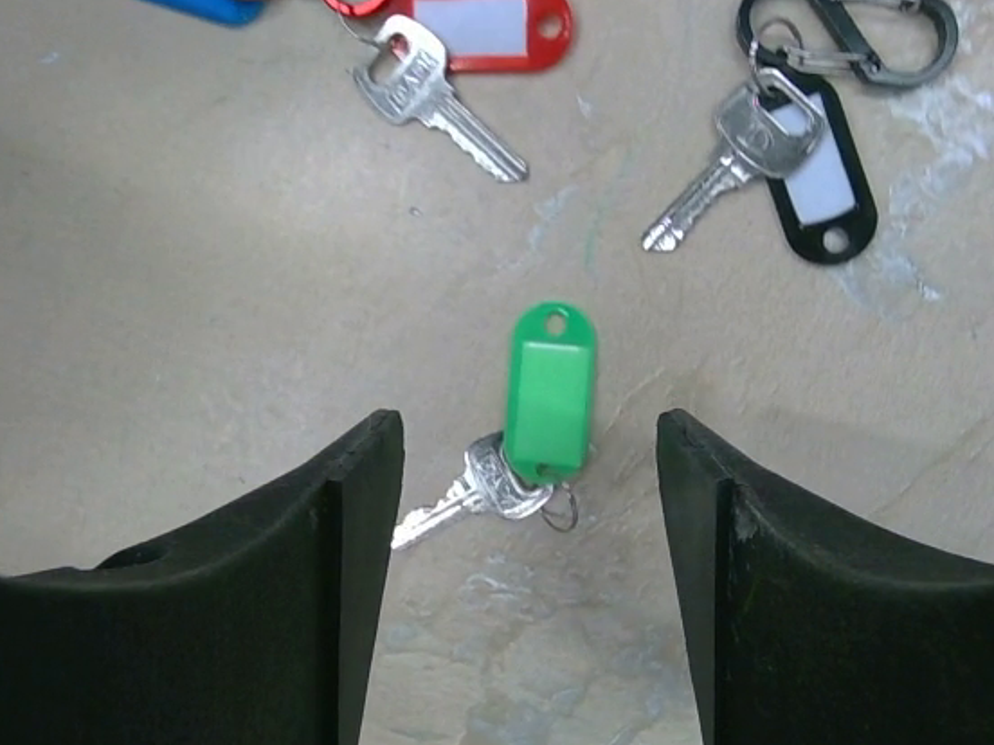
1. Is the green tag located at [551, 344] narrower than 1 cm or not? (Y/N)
N
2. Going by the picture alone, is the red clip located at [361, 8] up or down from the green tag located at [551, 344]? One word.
up
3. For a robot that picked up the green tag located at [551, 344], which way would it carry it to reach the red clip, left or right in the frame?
left
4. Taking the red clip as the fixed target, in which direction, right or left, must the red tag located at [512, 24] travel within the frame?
left
